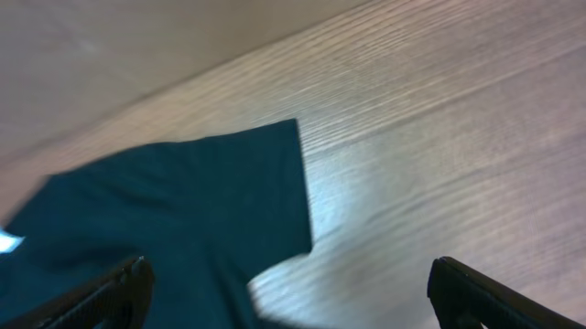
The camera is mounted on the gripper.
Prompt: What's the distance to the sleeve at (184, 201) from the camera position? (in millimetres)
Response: 362 millimetres

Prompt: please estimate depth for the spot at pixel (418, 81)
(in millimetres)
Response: 358 millimetres

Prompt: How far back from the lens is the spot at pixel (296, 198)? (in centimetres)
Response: 34.5 centimetres

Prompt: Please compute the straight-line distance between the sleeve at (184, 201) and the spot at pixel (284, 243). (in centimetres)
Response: 13.3 centimetres

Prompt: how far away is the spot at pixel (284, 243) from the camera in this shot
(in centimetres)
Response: 33.5 centimetres

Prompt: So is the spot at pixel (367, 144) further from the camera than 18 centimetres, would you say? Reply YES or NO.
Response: YES

